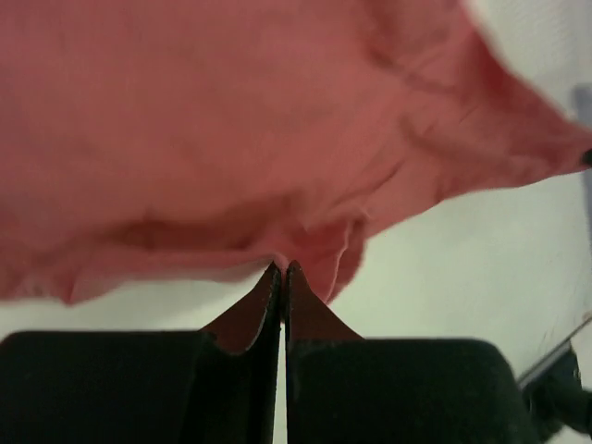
Checking: how far is point (255, 144) from my camera right now?
a: 0.483 meters b: 0.324 meters c: 0.720 meters
b: 0.324 meters
Camera distance of point (545, 391)?
a: 0.269 meters b: 0.389 meters c: 0.816 meters d: 0.563 meters
d: 0.563 meters
Of point (388, 287) and point (522, 350), which lies nearer to the camera?
a: point (522, 350) b: point (388, 287)
b: point (388, 287)
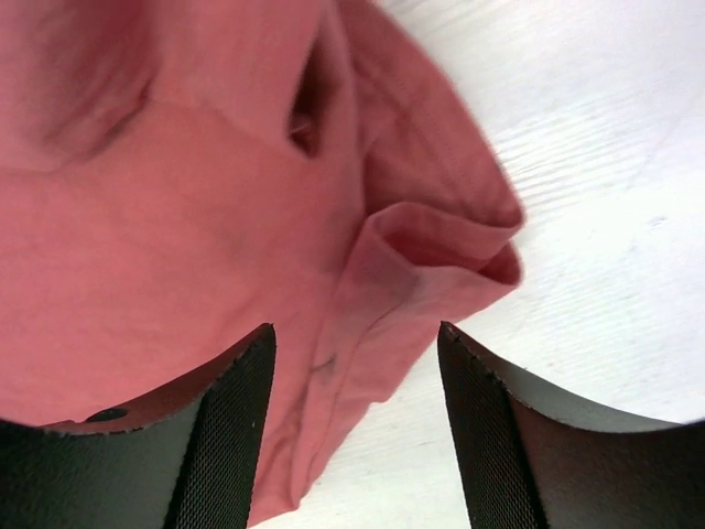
Checking: how far is point (351, 176) from my camera right now?
a: 0.095 meters b: 0.167 meters
b: 0.167 meters
Camera distance of point (370, 241)?
a: 0.284 meters b: 0.087 meters c: 0.157 meters
c: 0.157 meters
Of point (368, 403) and point (467, 250), which lies nearer to the camera?
a: point (368, 403) b: point (467, 250)
b: point (467, 250)
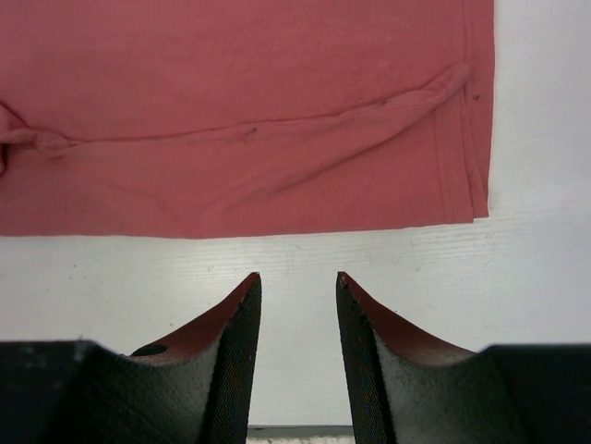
Checking: how far is point (150, 154) from my camera right now?
a: 0.334 meters b: 0.202 meters
a: 0.334 meters
Camera distance of point (178, 83)?
a: 0.319 meters b: 0.205 meters
a: 0.319 meters
Of point (174, 322) and point (300, 221), which lies nearer to the camera?
a: point (300, 221) b: point (174, 322)
a: point (300, 221)
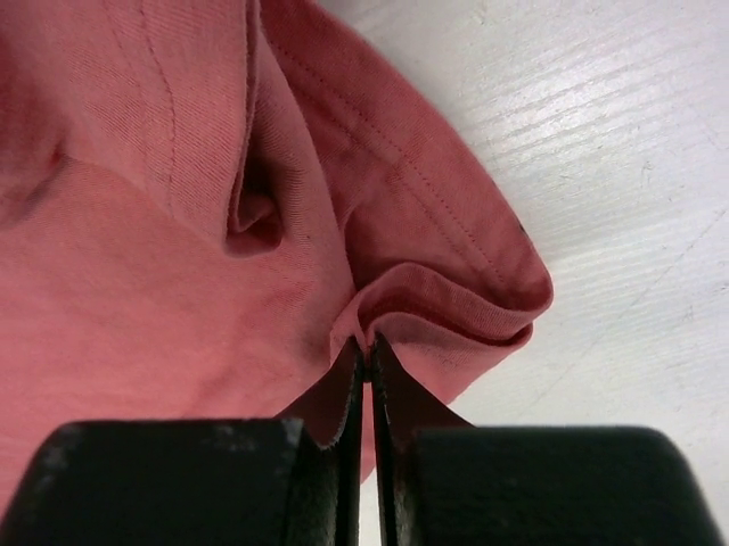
Checking: how far is point (304, 184) from my camera right now?
a: 0.108 meters b: 0.050 meters c: 0.023 meters
a: 0.108 meters
Camera distance of point (7, 170)?
a: 0.335 meters b: 0.115 meters c: 0.165 meters d: 0.235 meters
b: 0.115 meters
Of point (326, 355) and point (185, 130), which lies nearer to the camera?
a: point (326, 355) b: point (185, 130)
b: point (185, 130)
